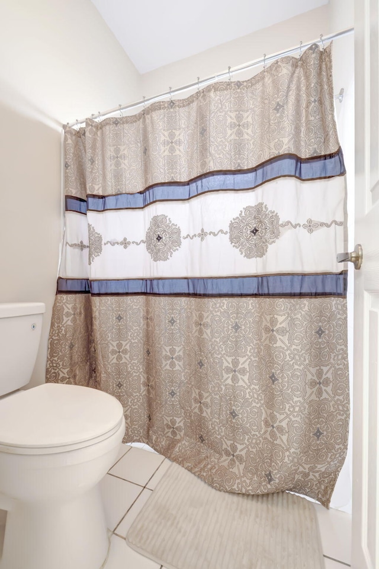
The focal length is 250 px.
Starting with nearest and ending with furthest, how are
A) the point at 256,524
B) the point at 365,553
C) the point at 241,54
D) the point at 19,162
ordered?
the point at 365,553 → the point at 256,524 → the point at 19,162 → the point at 241,54

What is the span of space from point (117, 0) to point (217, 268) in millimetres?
1783

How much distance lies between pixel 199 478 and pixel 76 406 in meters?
0.69

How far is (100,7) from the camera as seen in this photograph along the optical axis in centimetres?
158

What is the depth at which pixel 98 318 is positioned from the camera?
4.53 feet

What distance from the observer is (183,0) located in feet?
4.96

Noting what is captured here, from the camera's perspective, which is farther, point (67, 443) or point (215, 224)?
point (215, 224)

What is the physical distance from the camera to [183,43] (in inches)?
69.8

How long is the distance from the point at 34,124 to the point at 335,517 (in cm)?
215

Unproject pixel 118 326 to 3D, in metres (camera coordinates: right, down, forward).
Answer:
(-0.39, 0.23, 1.37)

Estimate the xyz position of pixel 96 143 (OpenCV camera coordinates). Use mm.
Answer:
(-508, -772, 1379)

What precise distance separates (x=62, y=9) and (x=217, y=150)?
48.2 inches

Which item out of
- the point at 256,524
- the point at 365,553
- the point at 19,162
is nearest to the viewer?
the point at 365,553

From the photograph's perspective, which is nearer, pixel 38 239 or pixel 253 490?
pixel 253 490

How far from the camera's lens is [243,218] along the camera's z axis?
111 centimetres

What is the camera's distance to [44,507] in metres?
0.71

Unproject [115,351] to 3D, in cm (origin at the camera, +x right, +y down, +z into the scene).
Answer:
(-41, 37, 137)

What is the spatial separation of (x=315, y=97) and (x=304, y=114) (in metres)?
0.07

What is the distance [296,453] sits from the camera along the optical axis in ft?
3.29

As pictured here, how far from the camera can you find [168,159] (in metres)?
1.25

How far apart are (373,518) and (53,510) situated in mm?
813

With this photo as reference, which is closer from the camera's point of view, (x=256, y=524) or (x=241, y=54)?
(x=256, y=524)

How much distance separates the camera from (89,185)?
54.5 inches
